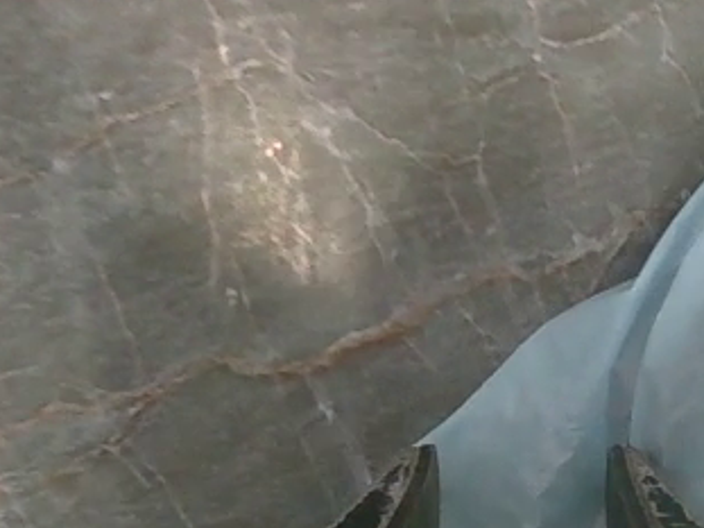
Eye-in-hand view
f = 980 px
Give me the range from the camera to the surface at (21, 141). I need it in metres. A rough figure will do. About 0.13 m.
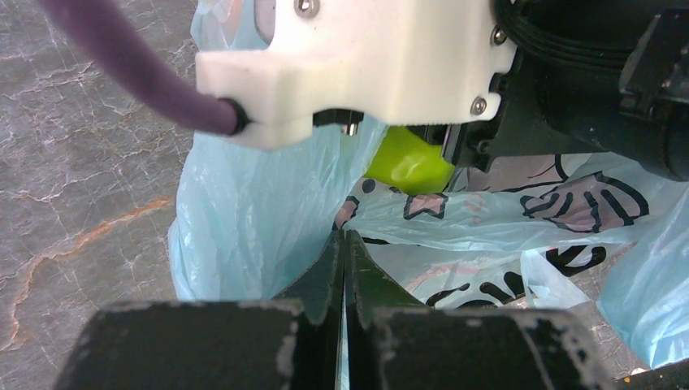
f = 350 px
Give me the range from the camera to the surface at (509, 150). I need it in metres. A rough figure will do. About 0.12 m.
